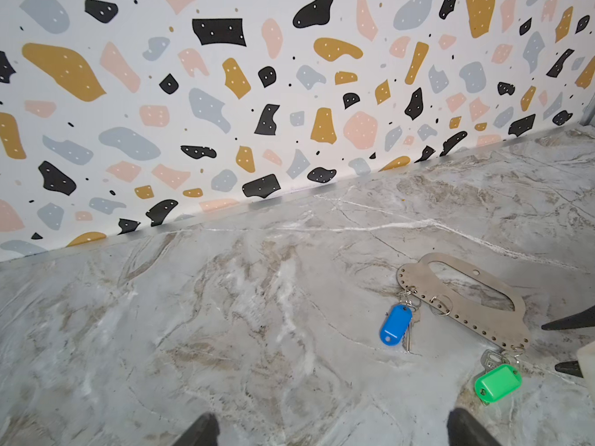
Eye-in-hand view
> With a horizontal ruler's zero at the left edge of the photo, which has the larger reading, the blue tag at (394, 330) or the green-tagged metal key at (500, 380)?
the green-tagged metal key
> If this photo were flipped left-to-right, would the green-tagged metal key at (500, 380) appear to the right or left of the blue tag at (394, 330)?
left
